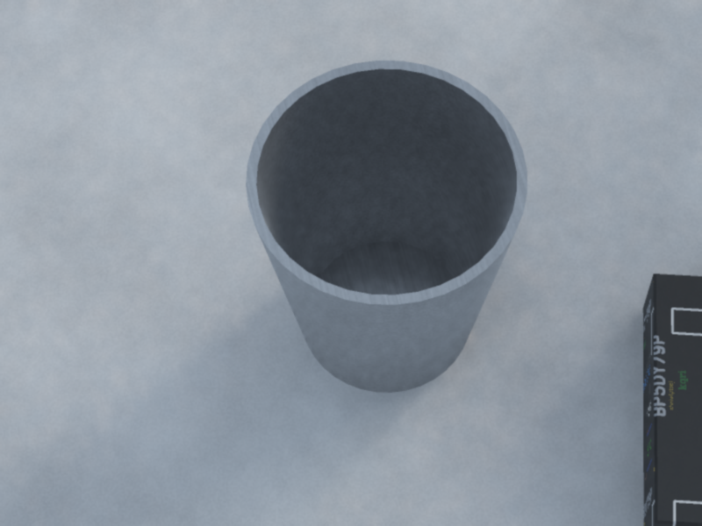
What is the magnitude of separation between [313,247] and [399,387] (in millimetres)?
53

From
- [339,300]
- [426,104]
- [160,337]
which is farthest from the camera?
[160,337]

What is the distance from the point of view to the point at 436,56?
626 mm

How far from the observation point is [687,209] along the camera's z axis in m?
0.596

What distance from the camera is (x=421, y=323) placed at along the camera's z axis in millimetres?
503

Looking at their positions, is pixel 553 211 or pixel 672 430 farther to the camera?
pixel 553 211

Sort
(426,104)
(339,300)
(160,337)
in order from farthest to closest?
(160,337) → (426,104) → (339,300)

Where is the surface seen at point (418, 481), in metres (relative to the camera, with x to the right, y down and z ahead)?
(0.021, 0.069, 0.553)

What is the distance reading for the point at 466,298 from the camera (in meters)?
0.501

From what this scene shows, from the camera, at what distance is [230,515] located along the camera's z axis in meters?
0.550

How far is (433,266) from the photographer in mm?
583

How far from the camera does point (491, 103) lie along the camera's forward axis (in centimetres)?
51.1

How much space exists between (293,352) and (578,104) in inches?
5.34

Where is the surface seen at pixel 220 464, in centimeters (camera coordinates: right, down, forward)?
(-4.1, 6.3, 55.7)

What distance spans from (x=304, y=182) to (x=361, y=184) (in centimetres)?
2.5

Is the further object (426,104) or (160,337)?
(160,337)

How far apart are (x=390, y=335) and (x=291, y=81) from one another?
0.145 metres

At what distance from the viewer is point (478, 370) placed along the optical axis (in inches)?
22.46

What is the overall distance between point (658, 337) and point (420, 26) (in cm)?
15.4

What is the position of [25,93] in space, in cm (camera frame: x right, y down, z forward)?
(-11.4, -6.0, 62.2)

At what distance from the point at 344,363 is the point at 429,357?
27mm

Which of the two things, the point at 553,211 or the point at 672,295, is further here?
the point at 553,211

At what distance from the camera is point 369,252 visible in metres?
0.586
